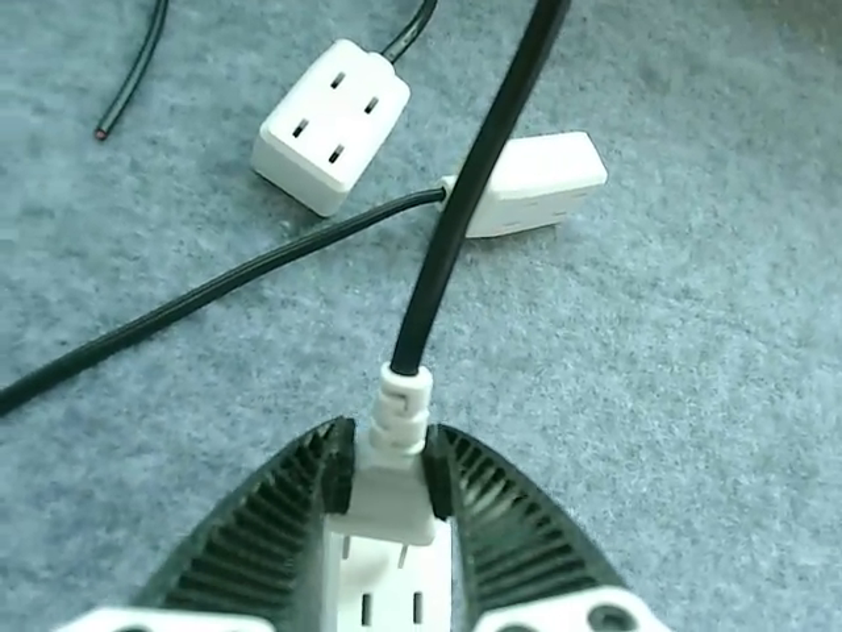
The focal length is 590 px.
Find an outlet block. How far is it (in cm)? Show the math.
Position in the image: (330, 125)
Edges: (284, 190), (376, 54)
Size in the image = sqrt((376 - 284)**2 + (190 - 54)**2) = 164 px
Real size ~ 5.0 cm
Depth = focal length * real size / size in the image = 590 * 5.0 / 164 = 18.0 cm
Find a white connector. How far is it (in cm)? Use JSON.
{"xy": [391, 515], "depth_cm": 11.7}
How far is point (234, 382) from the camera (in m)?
0.15
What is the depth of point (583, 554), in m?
0.09
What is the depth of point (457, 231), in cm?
10.3
